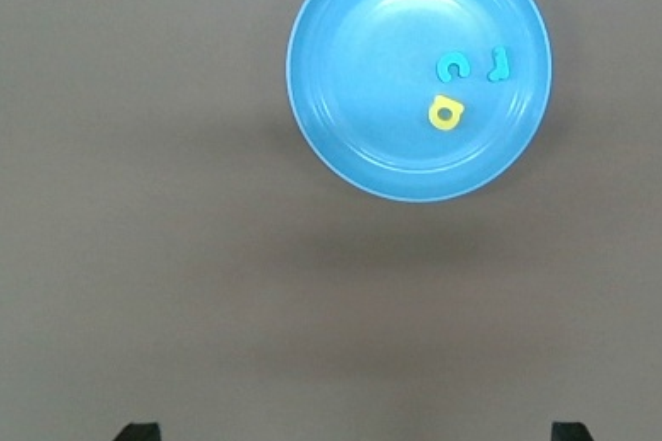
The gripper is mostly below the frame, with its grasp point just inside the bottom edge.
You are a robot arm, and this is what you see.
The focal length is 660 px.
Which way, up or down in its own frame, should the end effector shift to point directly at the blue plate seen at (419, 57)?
up
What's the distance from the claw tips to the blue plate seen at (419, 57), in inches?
roughly 14.9 inches
